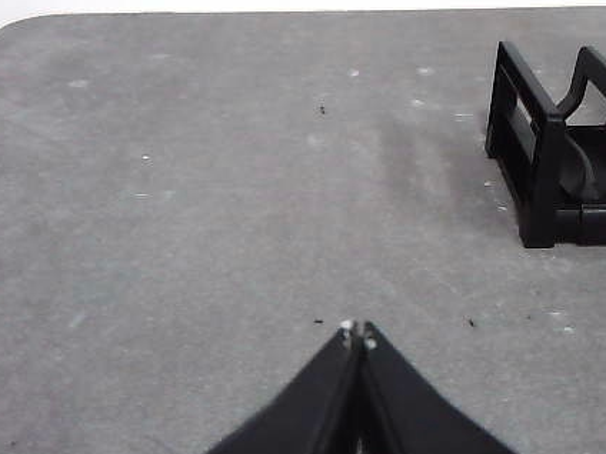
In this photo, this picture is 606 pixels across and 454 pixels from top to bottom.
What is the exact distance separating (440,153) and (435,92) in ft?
0.360

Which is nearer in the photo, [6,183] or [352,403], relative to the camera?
[352,403]

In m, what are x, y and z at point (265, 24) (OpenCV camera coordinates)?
(-0.040, -0.217, 0.698)

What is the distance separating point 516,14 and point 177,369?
587 mm

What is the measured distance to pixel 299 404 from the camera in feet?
0.312

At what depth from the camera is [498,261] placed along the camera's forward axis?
341 millimetres

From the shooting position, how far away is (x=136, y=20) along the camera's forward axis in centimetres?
72.2

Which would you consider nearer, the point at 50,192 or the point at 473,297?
the point at 473,297

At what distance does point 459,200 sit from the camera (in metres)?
0.392

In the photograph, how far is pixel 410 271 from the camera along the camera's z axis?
33.7 cm

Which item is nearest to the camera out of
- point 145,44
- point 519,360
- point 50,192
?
point 519,360

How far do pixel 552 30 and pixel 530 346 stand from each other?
0.472 metres

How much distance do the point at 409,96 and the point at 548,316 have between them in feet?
0.888

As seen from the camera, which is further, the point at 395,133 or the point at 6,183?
the point at 395,133

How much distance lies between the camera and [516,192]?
383mm

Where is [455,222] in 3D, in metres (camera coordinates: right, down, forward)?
(0.089, -0.003, 0.375)

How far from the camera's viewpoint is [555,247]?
349mm

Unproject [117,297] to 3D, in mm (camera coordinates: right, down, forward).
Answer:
(-91, 35, 332)

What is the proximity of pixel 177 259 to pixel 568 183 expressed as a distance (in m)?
0.222

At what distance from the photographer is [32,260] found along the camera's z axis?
14.20 inches

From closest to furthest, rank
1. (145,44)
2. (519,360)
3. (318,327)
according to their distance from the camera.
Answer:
(519,360)
(318,327)
(145,44)

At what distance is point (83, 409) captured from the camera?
0.901 ft

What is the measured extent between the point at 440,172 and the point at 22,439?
0.923ft
